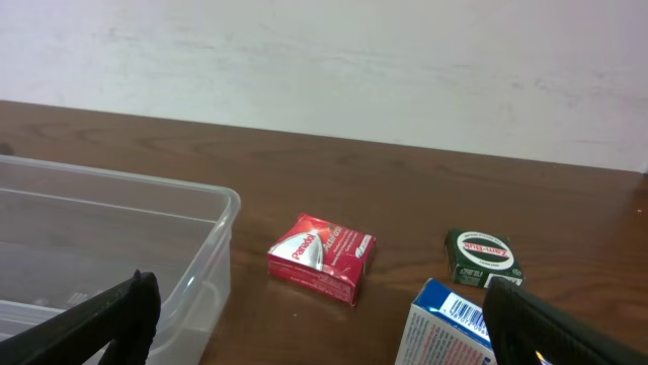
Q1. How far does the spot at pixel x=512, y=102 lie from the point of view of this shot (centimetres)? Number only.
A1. 54.3

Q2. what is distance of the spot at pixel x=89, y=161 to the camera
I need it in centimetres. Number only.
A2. 46.8

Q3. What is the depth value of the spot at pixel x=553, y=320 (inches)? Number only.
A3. 2.7

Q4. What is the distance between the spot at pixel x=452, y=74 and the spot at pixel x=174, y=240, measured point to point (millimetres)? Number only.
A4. 472

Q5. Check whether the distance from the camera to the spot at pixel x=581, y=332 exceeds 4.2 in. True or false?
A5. False

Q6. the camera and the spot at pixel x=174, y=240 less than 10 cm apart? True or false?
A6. False

